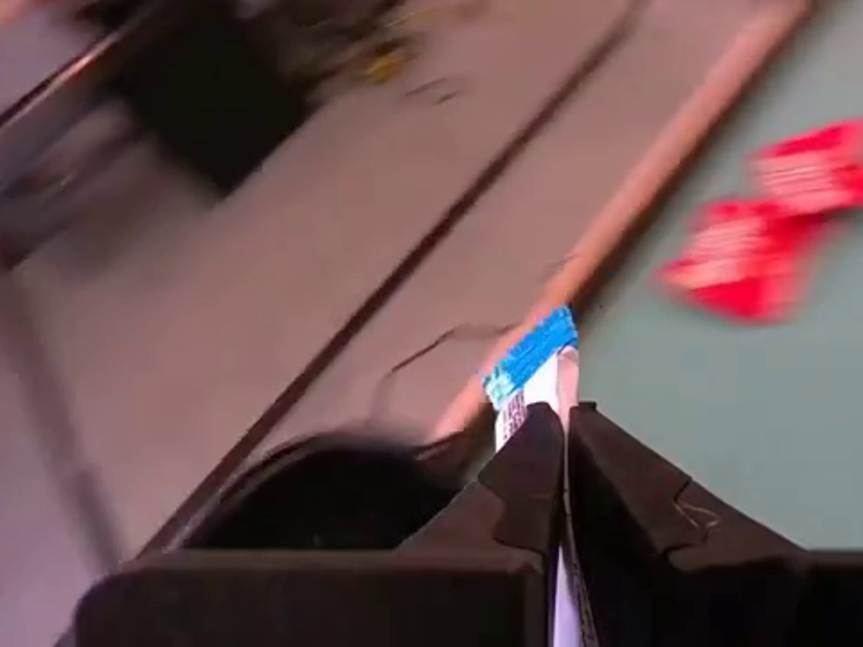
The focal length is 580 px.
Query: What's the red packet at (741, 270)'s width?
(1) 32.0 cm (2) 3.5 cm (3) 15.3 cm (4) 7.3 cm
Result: 4
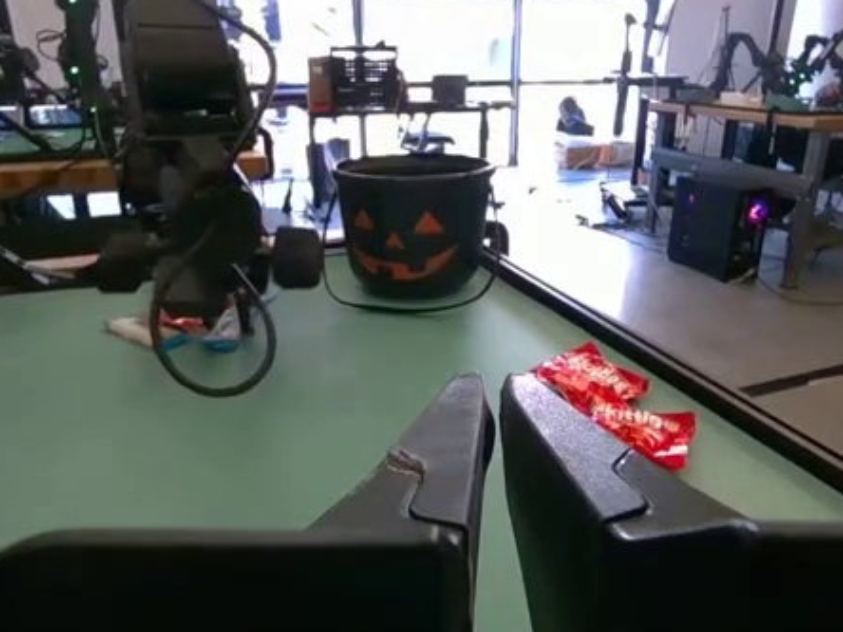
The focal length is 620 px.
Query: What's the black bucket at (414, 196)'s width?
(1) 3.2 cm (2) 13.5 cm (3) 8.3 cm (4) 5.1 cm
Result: 2
